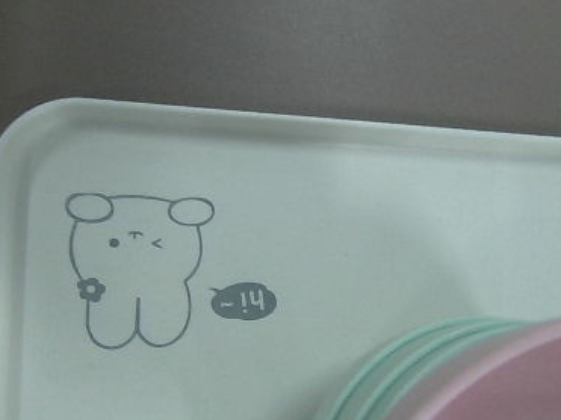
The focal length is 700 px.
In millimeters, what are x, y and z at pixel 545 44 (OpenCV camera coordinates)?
(131, -82, 352)

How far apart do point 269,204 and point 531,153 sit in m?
0.13

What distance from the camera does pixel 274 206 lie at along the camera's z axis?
305 millimetres

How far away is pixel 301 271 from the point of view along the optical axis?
0.31 metres

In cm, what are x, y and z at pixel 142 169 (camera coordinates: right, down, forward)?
(-5.7, -1.6, 29.0)

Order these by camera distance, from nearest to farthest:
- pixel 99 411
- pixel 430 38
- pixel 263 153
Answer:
pixel 99 411 < pixel 263 153 < pixel 430 38

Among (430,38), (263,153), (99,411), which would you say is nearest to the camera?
(99,411)

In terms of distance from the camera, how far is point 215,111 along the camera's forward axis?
11.66 inches

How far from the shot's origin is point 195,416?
287 millimetres

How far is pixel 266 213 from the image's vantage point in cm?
30.3

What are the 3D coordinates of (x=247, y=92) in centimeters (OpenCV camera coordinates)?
(-1.4, -5.1, 30.7)

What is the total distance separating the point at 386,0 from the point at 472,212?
10.6 centimetres

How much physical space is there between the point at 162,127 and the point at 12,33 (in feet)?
0.22

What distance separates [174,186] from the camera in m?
0.29

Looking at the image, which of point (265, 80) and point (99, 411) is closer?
point (99, 411)

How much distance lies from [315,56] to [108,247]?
4.87 inches

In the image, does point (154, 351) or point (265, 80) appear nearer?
point (154, 351)

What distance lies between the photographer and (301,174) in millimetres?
309

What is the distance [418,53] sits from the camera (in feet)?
1.09

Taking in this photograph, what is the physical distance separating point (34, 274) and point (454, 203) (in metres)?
0.19

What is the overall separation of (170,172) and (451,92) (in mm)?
139

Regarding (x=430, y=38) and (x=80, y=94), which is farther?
(x=430, y=38)

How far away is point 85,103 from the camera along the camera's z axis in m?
0.28
